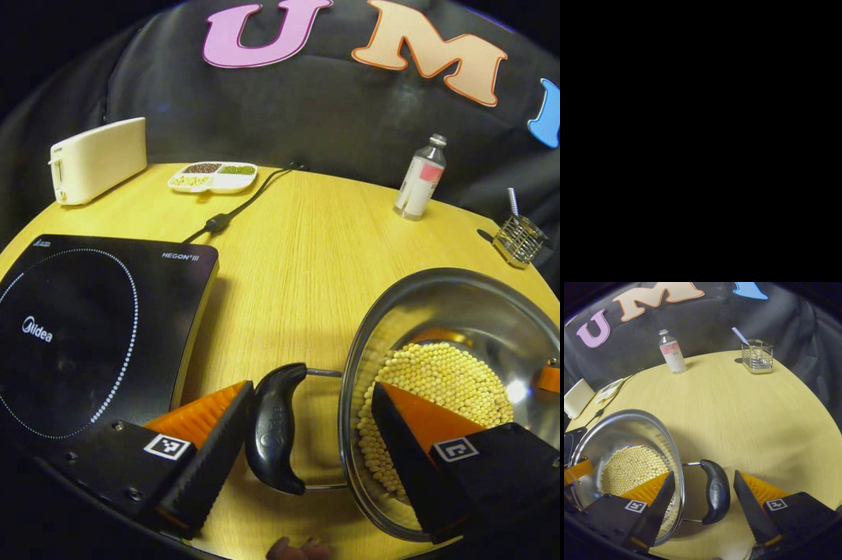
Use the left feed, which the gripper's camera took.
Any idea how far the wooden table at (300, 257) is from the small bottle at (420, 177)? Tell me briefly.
Straight line: 268 millimeters.
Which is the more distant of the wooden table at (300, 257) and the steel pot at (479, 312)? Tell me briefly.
Looks like the wooden table.
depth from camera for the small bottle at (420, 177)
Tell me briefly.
Maybe 331 millimeters.
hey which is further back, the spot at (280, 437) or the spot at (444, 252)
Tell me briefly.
The spot at (444, 252) is more distant.
